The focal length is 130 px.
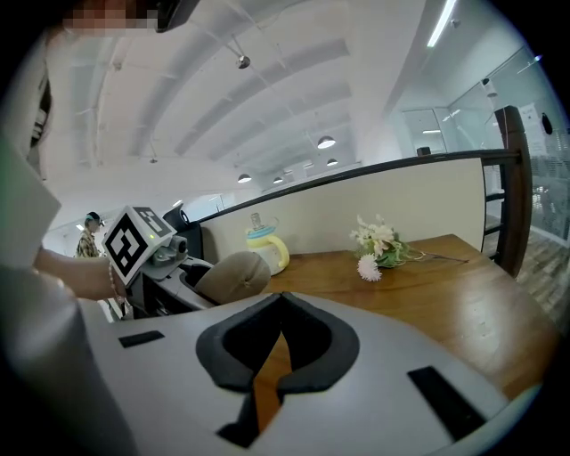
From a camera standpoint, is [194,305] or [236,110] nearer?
[194,305]

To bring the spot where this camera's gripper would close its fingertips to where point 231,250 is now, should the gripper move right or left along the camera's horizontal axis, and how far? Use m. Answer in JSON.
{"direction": "left", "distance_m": 0.296}

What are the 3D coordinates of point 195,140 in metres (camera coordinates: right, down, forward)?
(-2.589, -2.549, 3.152)

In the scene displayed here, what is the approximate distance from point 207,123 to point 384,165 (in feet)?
13.61

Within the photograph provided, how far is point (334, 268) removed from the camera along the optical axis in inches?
14.85

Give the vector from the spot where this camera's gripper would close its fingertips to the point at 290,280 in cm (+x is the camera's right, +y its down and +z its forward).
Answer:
(2.9, 11.0, 27.7)

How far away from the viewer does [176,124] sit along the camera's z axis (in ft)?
7.50

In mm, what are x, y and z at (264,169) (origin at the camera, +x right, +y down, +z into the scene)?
(-854, -2538, 5703)

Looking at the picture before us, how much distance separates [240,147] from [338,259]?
5.04m

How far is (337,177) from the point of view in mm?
454

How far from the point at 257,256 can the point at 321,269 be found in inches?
11.81

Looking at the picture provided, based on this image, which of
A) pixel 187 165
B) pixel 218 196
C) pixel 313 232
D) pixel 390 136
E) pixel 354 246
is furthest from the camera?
pixel 218 196

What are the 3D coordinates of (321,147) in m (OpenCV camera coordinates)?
(1.030, -2.155, 3.283)

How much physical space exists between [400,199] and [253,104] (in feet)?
12.67

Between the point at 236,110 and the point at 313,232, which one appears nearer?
the point at 313,232

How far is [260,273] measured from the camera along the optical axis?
145 millimetres

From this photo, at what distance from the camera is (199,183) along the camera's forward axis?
13.827ft

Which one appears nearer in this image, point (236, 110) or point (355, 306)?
point (355, 306)

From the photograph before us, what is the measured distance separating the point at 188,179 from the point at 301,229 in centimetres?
497.6

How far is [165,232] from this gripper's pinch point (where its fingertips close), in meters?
0.16

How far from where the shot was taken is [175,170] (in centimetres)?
347.3

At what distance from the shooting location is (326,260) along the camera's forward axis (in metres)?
0.44

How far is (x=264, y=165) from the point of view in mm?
5450

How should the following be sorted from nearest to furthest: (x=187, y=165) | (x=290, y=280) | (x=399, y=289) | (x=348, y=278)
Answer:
(x=399, y=289), (x=348, y=278), (x=290, y=280), (x=187, y=165)

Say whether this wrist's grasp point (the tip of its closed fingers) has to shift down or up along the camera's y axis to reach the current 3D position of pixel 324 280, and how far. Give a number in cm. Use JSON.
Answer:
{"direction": "down", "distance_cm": 9.1}

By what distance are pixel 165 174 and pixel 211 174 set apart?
1.65 metres

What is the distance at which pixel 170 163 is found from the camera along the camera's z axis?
3.31 metres
